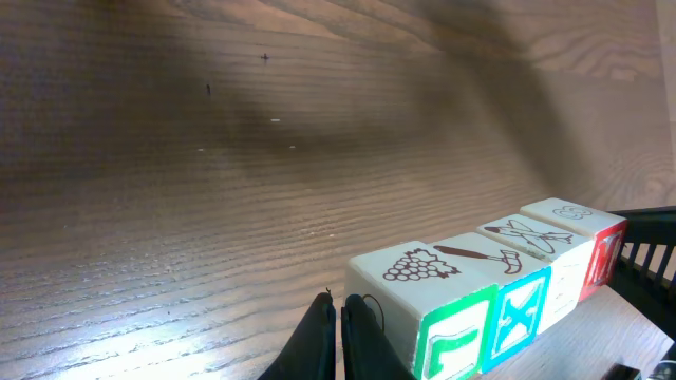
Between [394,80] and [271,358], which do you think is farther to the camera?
[394,80]

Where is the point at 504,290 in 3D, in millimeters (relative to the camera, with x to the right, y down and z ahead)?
(45, 27, 92)

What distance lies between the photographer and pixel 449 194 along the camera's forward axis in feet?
0.919

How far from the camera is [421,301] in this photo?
0.080 m

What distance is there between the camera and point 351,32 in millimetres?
225

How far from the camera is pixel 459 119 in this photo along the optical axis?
290mm

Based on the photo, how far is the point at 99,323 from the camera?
0.144m

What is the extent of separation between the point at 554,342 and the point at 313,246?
1.055 ft

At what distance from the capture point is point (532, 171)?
0.358 metres

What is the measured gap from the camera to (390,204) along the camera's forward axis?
0.241 meters

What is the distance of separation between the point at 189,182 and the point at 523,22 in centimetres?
37.5

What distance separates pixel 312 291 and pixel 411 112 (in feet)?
0.483

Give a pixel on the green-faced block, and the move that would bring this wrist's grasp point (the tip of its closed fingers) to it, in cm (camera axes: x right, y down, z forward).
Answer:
[454, 341], offset (3.0, 0.4, -1.0)

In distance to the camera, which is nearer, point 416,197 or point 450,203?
point 416,197

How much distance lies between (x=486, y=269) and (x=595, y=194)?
455mm

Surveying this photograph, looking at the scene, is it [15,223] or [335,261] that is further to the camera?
[335,261]

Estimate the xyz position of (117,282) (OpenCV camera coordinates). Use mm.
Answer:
(-97, 40, 148)

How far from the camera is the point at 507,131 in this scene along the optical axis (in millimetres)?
333
